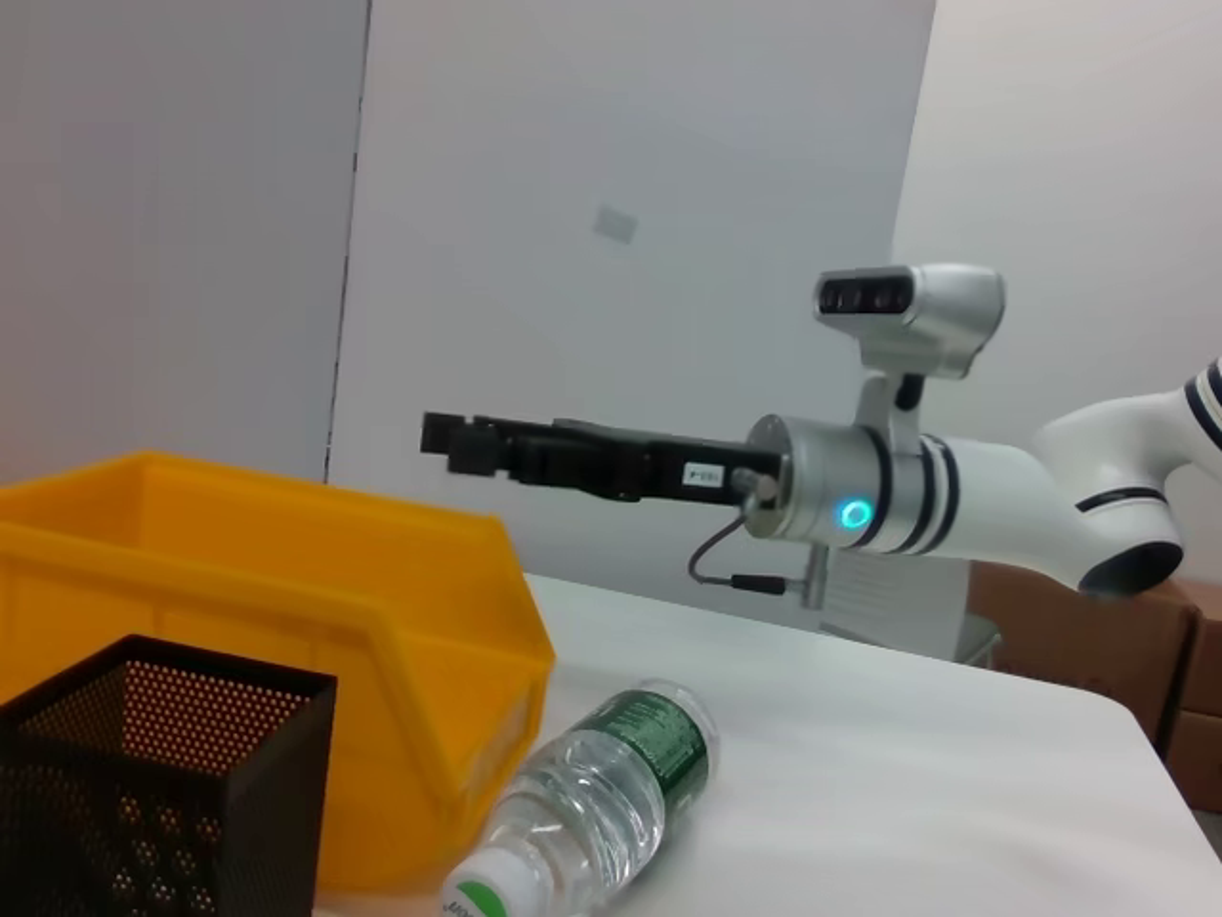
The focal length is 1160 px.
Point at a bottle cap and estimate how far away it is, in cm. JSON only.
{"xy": [493, 883], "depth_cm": 38.9}
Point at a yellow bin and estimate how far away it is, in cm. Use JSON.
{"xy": [291, 600], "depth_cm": 41.3}
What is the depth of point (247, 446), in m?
0.791
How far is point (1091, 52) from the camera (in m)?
2.429
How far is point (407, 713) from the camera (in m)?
0.413
